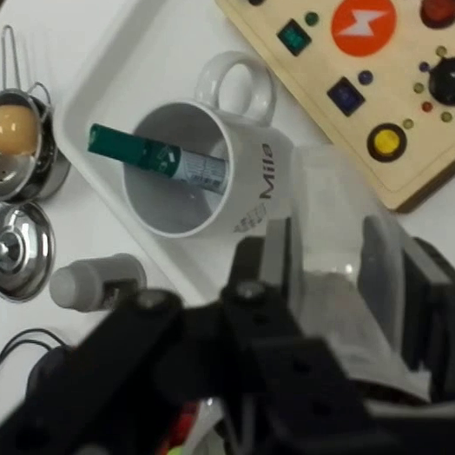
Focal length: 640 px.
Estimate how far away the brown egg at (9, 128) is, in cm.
57.6
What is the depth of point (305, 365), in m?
0.10
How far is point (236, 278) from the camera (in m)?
0.14
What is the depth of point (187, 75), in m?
0.51
